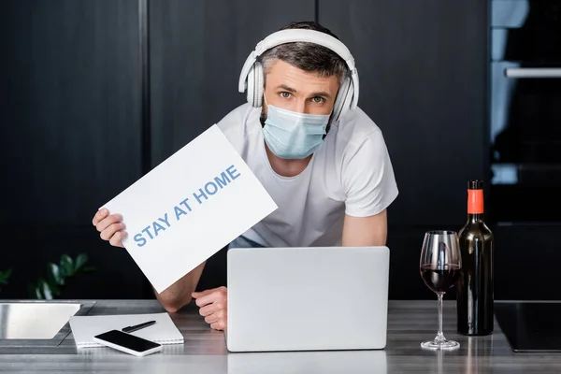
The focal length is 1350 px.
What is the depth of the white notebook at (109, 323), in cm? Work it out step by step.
Opposite edges: (72, 333), (178, 330)
Actual size parallel to the image plane ≈ 20.7 cm
Apparent size = √((178 − 72)² + (333 − 330)²) = 106 px
Distance = focal length × actual size / apparent size = 1350 × 20.7 / 106 = 263.6 cm
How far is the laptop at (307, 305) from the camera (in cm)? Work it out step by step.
Opposite edges: (227, 298), (388, 296)
Actual size parallel to the image plane ≈ 29.7 cm
Apparent size = √((388 − 227)² + (298 − 296)²) = 161 px
Distance = focal length × actual size / apparent size = 1350 × 29.7 / 161 = 249.0 cm
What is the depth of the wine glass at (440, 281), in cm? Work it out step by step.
Opposite edges: (440, 230), (440, 350)
Actual size parallel to the image plane ≈ 22.1 cm
Apparent size = 350 − 230 = 120 px
Distance = focal length × actual size / apparent size = 1350 × 22.1 / 120 = 248.6 cm
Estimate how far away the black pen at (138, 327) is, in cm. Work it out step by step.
Opposite edges: (121, 330), (156, 322)
Actual size parallel to the image plane ≈ 6.9 cm
Apparent size = √((156 − 121)² + (330 − 322)²) = 36 px
Distance = focal length × actual size / apparent size = 1350 × 6.9 / 36 = 258.8 cm
